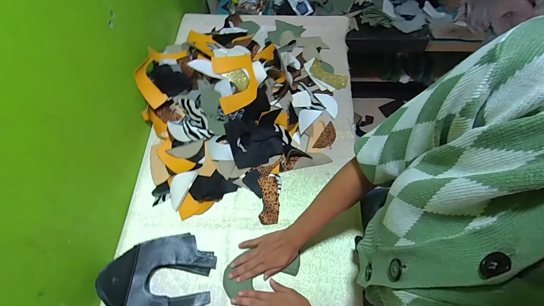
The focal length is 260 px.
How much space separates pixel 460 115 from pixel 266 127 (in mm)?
555

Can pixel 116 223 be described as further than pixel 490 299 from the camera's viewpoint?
Yes

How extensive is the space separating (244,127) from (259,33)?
0.332 metres

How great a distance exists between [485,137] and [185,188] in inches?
24.28

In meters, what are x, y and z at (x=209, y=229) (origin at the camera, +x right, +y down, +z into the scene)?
(-0.153, 0.188, 0.632)

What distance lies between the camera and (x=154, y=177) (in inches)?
27.90

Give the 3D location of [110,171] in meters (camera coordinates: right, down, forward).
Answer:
(-0.391, 0.044, 0.621)

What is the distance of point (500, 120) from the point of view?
0.199 m

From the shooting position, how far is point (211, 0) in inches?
44.58

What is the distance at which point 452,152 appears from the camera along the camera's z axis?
23.8 centimetres

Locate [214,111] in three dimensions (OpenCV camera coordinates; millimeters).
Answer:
(-165, -119, 741)

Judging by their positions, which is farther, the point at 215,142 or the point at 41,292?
the point at 215,142

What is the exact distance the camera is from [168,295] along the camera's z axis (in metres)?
0.570

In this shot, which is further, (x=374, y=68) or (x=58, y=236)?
(x=374, y=68)

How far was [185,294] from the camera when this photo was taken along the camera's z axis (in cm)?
57.4

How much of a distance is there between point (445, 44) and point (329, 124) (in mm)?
680

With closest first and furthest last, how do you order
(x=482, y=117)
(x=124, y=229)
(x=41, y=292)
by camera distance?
(x=482, y=117) → (x=41, y=292) → (x=124, y=229)

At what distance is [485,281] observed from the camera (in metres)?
0.186

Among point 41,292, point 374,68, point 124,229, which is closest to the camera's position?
point 41,292

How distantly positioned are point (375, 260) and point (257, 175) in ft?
1.318

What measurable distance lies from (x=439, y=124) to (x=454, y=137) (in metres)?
0.020

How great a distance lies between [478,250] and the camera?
206 millimetres

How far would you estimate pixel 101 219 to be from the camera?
57.9 centimetres
